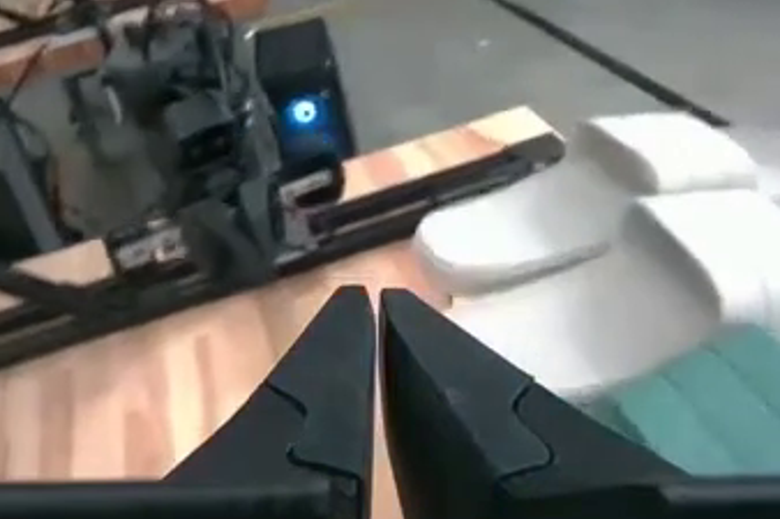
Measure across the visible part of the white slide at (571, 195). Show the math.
Actual size ≈ 24.5 cm
Edges: (417, 244), (776, 131)
Apparent size = √((776 - 417)² + (244 - 131)²) = 376 px
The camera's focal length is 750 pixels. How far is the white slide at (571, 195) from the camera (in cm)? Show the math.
Distance from the camera = focal length · actual size / apparent size = 750 · 24.5 / 376 = 48.9 cm
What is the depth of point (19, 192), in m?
1.762
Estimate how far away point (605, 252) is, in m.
0.436
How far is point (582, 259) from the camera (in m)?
0.435
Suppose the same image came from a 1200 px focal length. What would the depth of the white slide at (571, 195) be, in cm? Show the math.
Distance from the camera = focal length · actual size / apparent size = 1200 · 24.5 / 376 = 78.2 cm
